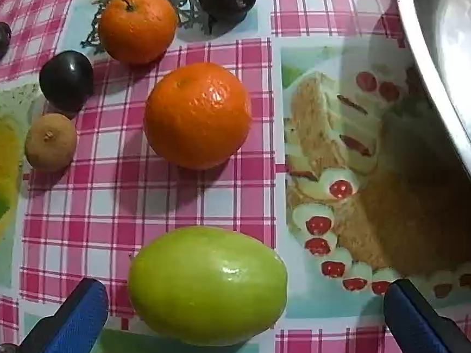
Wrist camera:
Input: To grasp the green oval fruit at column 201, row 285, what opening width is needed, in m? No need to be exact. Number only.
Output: 0.05
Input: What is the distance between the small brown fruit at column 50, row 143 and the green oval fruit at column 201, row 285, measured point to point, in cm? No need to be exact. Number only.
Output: 9
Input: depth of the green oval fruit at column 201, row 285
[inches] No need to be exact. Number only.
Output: 4
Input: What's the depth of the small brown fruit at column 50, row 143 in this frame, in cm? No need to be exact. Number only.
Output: 12
